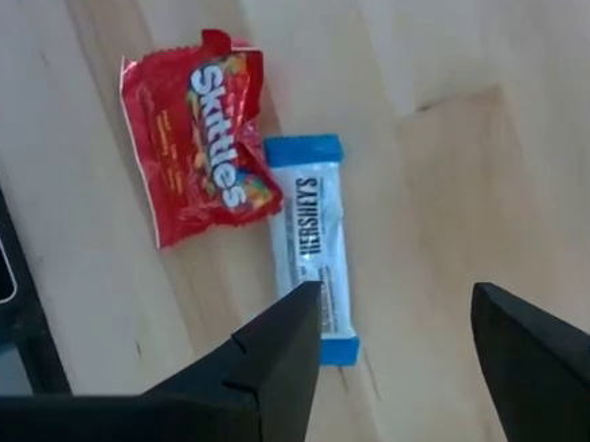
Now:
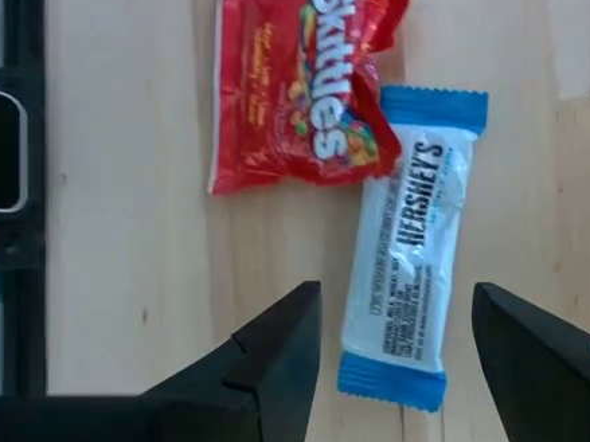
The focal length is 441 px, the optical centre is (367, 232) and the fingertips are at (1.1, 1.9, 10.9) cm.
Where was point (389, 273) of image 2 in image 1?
[300, 278]
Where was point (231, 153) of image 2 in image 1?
[166, 214]
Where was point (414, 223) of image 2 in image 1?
[311, 238]
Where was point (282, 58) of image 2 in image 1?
[182, 137]
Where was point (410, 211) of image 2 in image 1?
[305, 230]
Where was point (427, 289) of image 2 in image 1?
[330, 282]
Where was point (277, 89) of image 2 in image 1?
[185, 161]
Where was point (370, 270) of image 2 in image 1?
[288, 279]
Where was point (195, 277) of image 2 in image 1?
[167, 311]
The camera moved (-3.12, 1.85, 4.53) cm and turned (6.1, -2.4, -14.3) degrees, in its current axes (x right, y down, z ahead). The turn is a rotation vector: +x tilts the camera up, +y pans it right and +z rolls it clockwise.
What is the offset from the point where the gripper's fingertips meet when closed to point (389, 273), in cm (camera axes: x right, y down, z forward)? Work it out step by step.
In image 1: (300, 278)
Lens distortion: small
Corrected for the turn = (300, 278) rotated by (-6.1, 2.4, 14.3) degrees = (303, 309)
Disparity in x = 303 − 389 = -86 px
Pixels from centre = 303 − 367 = -64 px
Depth = (focal length × move right − pixels from centre × move ahead) / disparity = (441 × (-3.12) − (-64) × 4.53) / (-86) = (-1375.92 − (-289.92)) / (-86) = -1086 / (-86) = 12.6 cm
Right of the camera = (x − centre x) × depth / focal length = (389 − 367) × 12.6 / 441 = 0.6 cm
Down from the camera = (y − centre y) × depth / focal length = (273 − 232) × 12.6 / 441 = 1.2 cm
Offset = (right, down, depth) − fingertips = (0.6, 1.2, 12.6) − (1.1, 1.9, 10.9) = (-0.5, -0.7, 1.7) cm
If I closed now, would that point be between the fingertips? no
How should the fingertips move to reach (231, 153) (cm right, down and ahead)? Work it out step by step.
In image 1: (166, 214)
Lens distortion: small
Corrected for the turn = (166, 214) rotated by (-6.1, 2.4, 14.3) degrees = (193, 215)
Disparity in y = 215 − 153 = 62 px
Pixels from centre = 215 − 232 = -17 px
Depth = (focal length × move down − pixels from centre × move ahead) / disparity = (441 × 1.85 − (-17) × 4.53) / 62 = (815.85 − (-77.01)) / 62 = 892.86 / 62 = 14.4 cm
Right of the camera = (x − centre x) × depth / focal length = (231 − 367) × 14.4 / 441 = -4.4 cm
Down from the camera = (y − centre y) × depth / focal length = (153 − 232) × 14.4 / 441 = -2.6 cm
Offset = (right, down, depth) − fingertips = (-4.4, -2.6, 14.4) − (1.1, 1.9, 10.9) = (-5.5, -4.5, 3.5) cm
If I closed now, would that point be between the fingertips? no
